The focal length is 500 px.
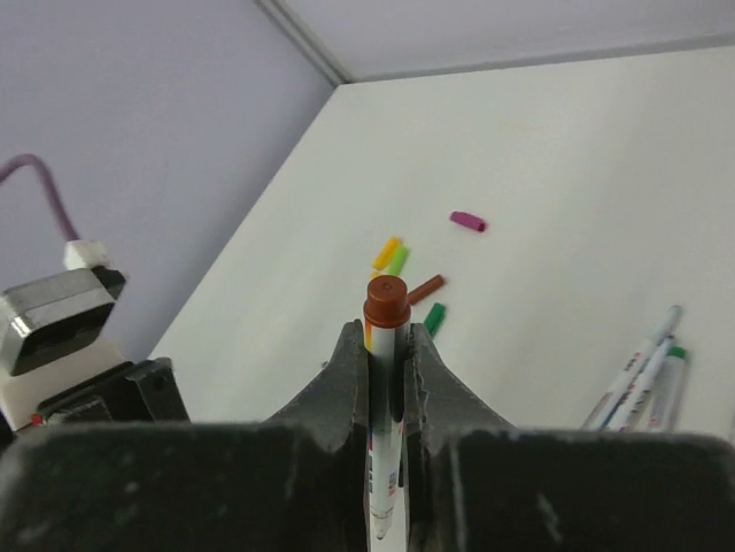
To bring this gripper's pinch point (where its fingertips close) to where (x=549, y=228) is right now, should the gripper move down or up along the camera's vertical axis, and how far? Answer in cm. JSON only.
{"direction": "up", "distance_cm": 5.8}

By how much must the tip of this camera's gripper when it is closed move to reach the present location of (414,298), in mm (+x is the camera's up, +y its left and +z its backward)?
(-4, -38, -327)

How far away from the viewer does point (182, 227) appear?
84.0 centimetres

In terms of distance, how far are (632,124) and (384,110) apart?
38.7cm

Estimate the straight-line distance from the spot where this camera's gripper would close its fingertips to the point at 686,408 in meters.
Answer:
0.236

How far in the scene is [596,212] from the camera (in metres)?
0.396

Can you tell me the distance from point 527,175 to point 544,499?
1.557 feet

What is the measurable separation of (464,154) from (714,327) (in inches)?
12.69

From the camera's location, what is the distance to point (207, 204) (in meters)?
0.855

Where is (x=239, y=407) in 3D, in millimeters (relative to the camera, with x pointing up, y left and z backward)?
(-153, 148, -585)

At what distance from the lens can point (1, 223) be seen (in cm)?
70.4

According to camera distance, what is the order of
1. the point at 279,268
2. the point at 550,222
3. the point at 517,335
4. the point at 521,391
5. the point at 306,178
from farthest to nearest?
the point at 306,178 > the point at 279,268 > the point at 550,222 > the point at 517,335 > the point at 521,391

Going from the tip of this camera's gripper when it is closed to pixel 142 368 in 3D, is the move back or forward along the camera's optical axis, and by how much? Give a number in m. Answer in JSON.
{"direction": "forward", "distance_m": 0.123}

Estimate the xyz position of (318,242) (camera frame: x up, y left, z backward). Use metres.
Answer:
(0.045, 0.063, -0.659)

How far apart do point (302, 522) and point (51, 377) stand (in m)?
0.264

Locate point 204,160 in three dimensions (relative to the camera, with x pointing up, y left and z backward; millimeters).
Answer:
(191, 268, -835)

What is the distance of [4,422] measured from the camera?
28.4 cm

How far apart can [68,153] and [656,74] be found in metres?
0.746

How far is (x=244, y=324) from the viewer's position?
0.674m

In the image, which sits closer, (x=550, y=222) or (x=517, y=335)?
(x=517, y=335)

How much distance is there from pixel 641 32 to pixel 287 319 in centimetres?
48.3

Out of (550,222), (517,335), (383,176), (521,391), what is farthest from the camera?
(383,176)

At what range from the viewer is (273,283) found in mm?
677

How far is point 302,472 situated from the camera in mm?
33

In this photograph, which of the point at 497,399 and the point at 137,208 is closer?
the point at 497,399

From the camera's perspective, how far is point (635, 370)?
1.012ft

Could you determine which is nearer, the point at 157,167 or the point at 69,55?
the point at 69,55
